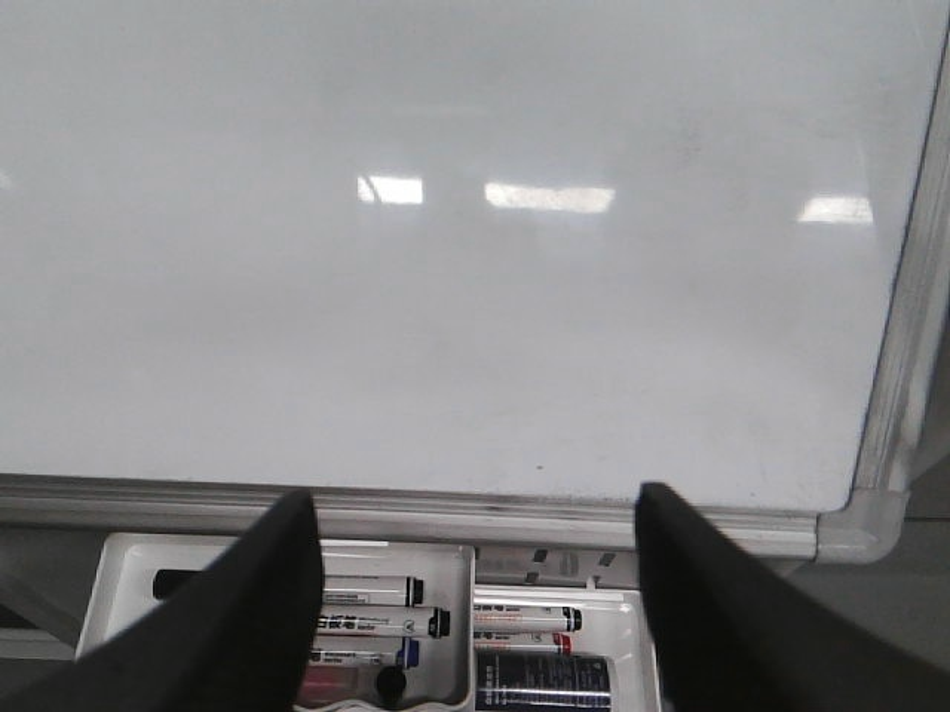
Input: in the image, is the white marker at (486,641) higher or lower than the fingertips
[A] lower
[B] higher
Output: [A]
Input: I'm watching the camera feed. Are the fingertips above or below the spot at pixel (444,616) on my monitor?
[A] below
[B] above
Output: [B]
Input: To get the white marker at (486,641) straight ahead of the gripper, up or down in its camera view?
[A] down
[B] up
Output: [A]
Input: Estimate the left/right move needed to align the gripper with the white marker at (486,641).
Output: Right: 0.7 centimeters.
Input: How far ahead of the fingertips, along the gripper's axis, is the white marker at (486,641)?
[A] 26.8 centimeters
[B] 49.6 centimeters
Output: [A]
